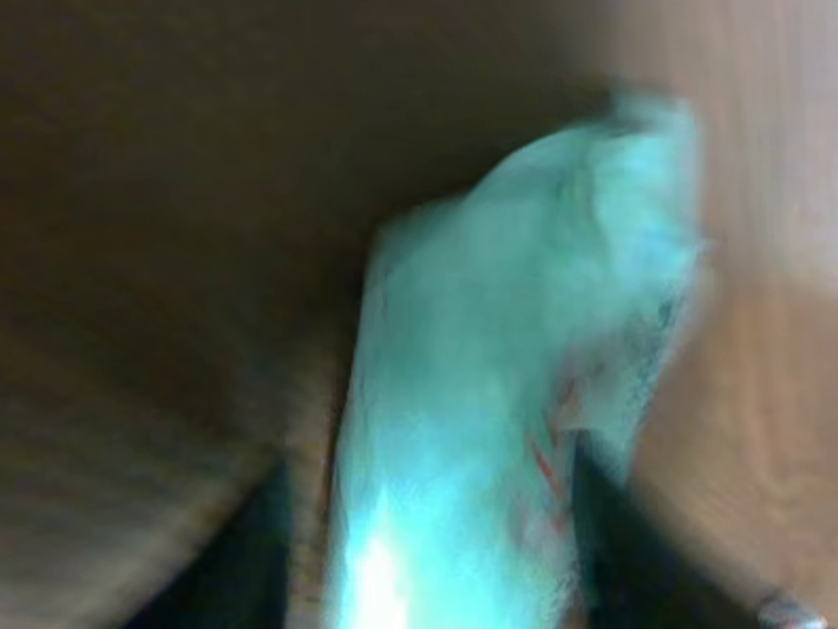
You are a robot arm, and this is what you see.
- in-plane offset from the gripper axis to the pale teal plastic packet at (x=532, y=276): right by 0.7in, up by 0.8in
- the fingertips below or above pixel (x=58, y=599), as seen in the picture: above
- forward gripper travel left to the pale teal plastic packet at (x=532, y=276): 1.0in
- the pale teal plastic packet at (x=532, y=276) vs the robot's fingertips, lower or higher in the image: higher
